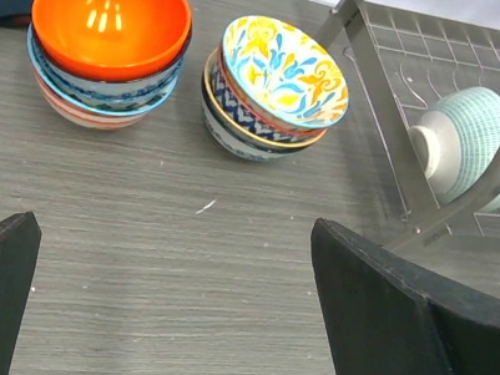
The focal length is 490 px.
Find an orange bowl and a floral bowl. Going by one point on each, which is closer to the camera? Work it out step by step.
Orange bowl: pixel (112, 23), depth ≈ 37.5 cm
Floral bowl: pixel (284, 72), depth ≈ 45.8 cm
Comparison: 37.5 < 45.8
Closer to the camera: orange bowl
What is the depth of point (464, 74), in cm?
65.3
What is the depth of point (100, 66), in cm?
32.2
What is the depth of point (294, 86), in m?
0.454
